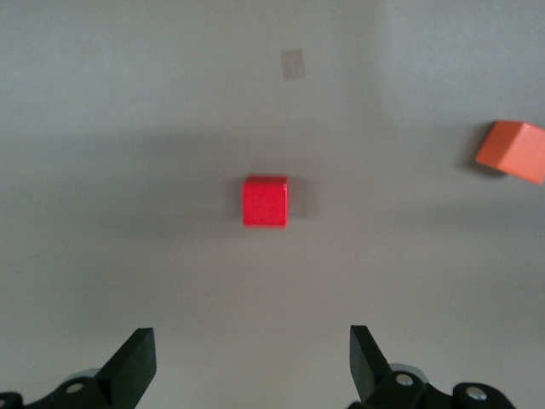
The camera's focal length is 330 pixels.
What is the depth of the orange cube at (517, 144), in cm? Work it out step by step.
Physical size ≈ 5.2 cm
Edge pixels: (507, 174), (525, 123)
Size in pixels = sqrt((525 - 507)^2 + (174 - 123)^2) = 54 px
Distance = focal length * physical size / size in pixels = 330 * 5.2 / 54 = 31.8 cm
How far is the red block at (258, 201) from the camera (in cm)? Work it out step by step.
Physical size ≈ 5.1 cm
Edge pixels: (241, 201), (288, 201)
Size in pixels = 288 - 241 = 47 px
Distance = focal length * physical size / size in pixels = 330 * 5.1 / 47 = 35.8 cm
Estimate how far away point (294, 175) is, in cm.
39.5
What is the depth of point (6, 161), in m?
0.408
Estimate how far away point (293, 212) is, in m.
0.411
